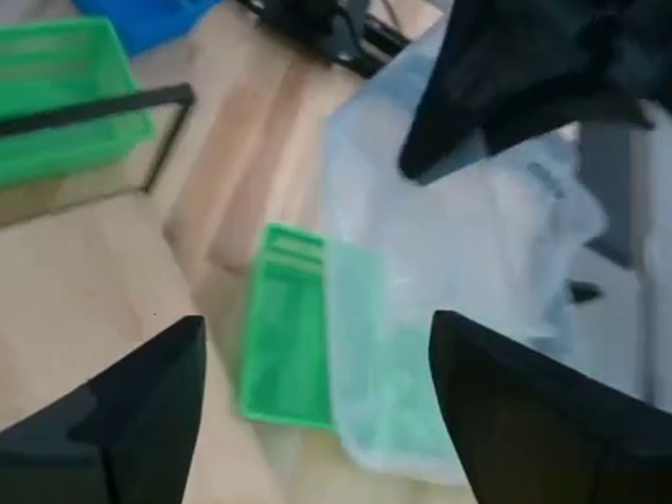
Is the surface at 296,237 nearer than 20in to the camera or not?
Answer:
Yes.
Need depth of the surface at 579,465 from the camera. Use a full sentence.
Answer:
The z-distance from the camera to the surface at 579,465 is 66mm.
